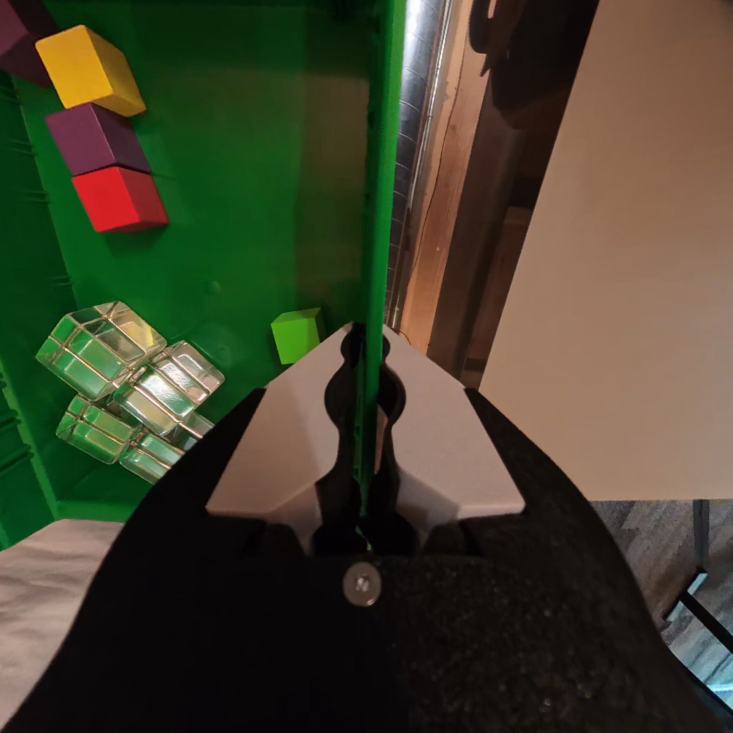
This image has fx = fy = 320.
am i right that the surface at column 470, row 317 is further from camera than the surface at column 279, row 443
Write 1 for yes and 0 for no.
1
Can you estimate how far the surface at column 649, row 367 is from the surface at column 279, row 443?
36.0 centimeters
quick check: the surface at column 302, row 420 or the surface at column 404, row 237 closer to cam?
the surface at column 302, row 420
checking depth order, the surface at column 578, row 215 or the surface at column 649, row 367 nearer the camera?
the surface at column 578, row 215
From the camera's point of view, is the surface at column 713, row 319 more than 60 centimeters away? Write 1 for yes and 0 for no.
0
